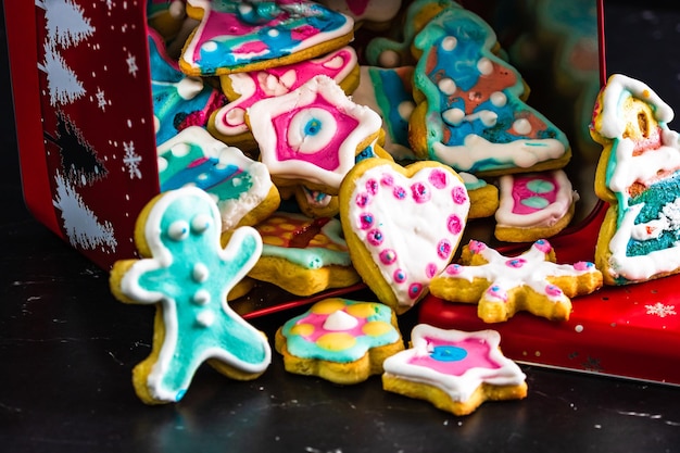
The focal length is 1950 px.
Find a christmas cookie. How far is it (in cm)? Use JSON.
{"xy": [190, 296], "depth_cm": 71.6}
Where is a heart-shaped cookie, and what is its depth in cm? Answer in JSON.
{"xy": [402, 225], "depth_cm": 79.1}
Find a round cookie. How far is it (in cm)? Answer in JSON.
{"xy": [339, 340], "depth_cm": 74.5}
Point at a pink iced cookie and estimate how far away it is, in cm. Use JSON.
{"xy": [515, 281], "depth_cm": 76.8}
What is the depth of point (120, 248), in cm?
79.9
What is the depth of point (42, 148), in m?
0.853
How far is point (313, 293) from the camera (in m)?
0.786
